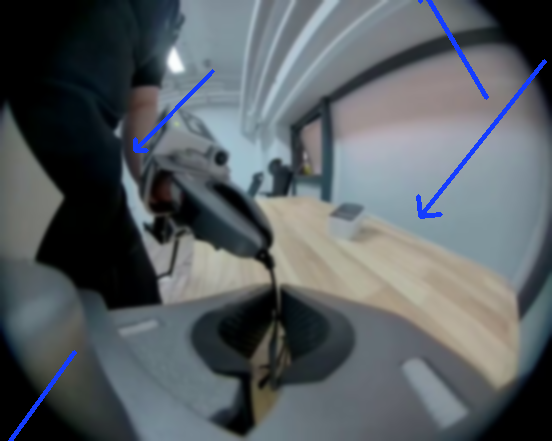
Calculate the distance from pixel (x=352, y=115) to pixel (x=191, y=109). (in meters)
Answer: Roughly 3.59 meters.
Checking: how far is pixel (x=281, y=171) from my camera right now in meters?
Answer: Roughly 1.29 meters.
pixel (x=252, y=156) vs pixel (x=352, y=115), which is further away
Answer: Pixel (x=252, y=156).
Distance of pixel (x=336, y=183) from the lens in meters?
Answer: Roughly 1.35 meters.
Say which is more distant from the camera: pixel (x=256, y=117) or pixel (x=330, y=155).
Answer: Pixel (x=256, y=117).
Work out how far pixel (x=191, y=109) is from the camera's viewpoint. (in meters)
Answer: Roughly 2.31 meters.
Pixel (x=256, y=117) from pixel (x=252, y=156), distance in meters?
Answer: Roughly 1.02 meters.
